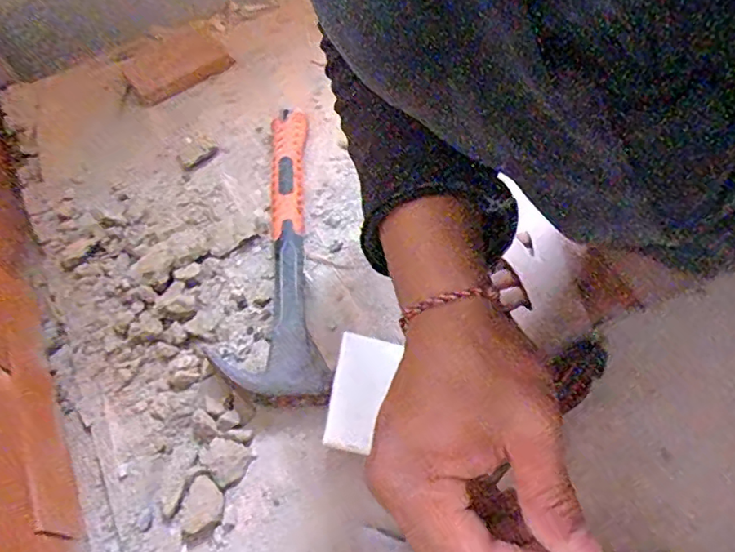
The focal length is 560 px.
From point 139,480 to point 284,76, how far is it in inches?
21.55

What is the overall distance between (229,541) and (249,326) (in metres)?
0.17

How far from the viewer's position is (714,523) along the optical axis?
1.237 ft

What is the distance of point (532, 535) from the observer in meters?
0.21

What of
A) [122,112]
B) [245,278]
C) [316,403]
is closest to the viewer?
[316,403]

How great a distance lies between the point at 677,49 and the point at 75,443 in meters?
0.48

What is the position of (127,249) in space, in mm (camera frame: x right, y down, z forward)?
(-214, -24, 501)

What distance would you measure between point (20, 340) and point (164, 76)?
0.31m

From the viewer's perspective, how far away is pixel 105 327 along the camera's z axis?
459mm

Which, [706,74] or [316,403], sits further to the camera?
[316,403]

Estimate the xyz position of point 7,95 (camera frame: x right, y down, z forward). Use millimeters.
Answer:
(-347, -174, 542)

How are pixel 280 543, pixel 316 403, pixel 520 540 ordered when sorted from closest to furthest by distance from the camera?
pixel 520 540 < pixel 280 543 < pixel 316 403

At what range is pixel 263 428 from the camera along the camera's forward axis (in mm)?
418

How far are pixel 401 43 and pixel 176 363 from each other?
0.31 metres

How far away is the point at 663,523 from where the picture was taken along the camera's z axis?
15.05 inches

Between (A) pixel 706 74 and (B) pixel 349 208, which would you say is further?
(B) pixel 349 208

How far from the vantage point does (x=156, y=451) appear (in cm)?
41.4

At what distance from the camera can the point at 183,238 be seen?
1.637ft

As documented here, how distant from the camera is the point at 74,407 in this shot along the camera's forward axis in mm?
448

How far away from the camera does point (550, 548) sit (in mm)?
209

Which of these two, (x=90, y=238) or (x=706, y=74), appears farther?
(x=90, y=238)

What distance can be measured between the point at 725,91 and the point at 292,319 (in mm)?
326

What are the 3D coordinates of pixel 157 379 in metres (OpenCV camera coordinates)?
(-0.165, 0.081, 0.441)
